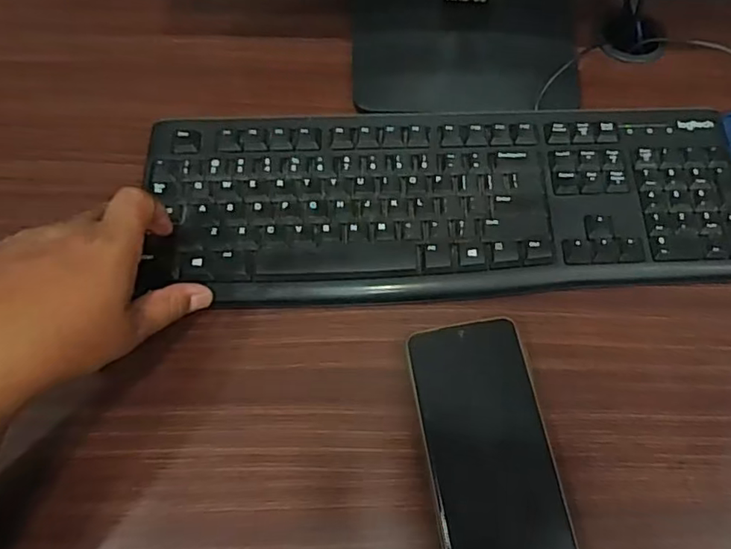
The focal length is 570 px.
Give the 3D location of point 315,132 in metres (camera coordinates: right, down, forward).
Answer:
(-0.034, -0.105, 0.445)

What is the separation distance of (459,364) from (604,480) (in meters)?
0.117

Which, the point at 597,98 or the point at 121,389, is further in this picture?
the point at 597,98

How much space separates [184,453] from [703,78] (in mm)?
503

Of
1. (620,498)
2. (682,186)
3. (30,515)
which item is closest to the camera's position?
(620,498)

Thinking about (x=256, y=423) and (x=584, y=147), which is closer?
(x=256, y=423)

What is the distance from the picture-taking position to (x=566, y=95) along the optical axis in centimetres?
45.6

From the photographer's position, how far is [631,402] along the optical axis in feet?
1.151

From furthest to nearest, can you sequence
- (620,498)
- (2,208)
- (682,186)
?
(2,208) > (682,186) > (620,498)

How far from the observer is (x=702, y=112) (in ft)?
1.412

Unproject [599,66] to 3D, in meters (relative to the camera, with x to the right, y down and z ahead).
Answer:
(0.207, -0.182, 0.487)

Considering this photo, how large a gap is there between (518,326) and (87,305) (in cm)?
25.1

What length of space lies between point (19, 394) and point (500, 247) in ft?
0.934

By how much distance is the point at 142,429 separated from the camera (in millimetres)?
374

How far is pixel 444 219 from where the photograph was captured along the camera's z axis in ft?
1.324

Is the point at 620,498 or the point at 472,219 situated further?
the point at 472,219

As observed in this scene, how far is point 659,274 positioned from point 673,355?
0.059 m

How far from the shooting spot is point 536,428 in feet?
1.106

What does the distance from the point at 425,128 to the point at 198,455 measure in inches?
10.97

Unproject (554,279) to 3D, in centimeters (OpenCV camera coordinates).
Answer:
(13.3, 0.4, 38.3)

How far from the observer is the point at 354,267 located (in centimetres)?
39.5

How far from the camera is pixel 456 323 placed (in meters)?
0.374

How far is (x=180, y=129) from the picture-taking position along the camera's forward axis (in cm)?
45.4
